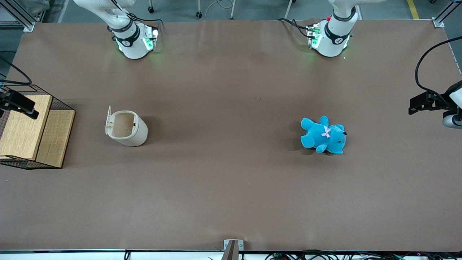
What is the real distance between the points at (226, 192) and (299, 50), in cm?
85.2
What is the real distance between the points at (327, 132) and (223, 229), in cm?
59.9
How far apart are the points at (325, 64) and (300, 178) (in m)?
0.632
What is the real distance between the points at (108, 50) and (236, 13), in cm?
151.7
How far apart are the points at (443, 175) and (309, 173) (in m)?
0.581
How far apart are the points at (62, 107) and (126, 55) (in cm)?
41.5
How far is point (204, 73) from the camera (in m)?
1.254
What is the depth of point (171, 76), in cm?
124.6
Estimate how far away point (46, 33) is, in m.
1.360
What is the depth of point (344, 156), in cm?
108.1
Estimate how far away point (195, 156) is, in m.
1.100
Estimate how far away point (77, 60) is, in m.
1.302
